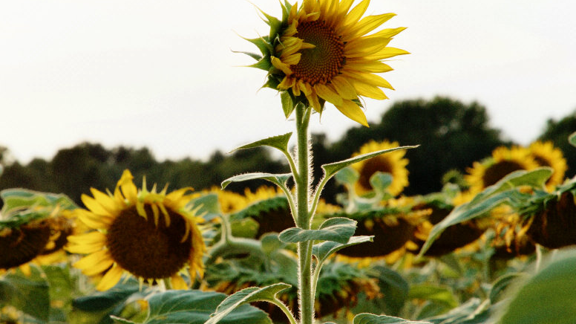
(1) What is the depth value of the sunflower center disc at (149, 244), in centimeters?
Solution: Close to 127.1 centimeters.
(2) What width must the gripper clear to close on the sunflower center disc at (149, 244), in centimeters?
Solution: About 11.3 centimeters across.
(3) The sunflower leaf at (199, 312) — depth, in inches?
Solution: I'd say 43.3 inches.
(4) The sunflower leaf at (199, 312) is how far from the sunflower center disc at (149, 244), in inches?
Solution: The distance is about 7.7 inches.
